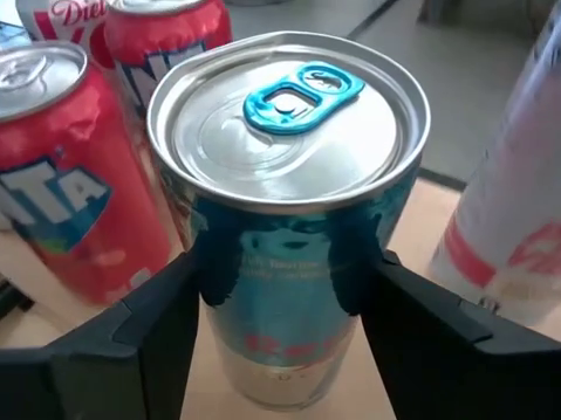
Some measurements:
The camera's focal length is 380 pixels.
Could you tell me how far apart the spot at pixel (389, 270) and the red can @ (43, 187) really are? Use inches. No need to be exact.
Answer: Looks like 5in.
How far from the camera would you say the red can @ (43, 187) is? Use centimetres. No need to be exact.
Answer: About 13cm from the camera.
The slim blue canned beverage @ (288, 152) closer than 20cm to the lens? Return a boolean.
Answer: true
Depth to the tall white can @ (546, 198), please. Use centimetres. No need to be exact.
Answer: 13cm.
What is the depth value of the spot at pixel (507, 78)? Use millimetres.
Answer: 2169mm, roughly.
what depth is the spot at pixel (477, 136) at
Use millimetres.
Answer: About 1842mm.
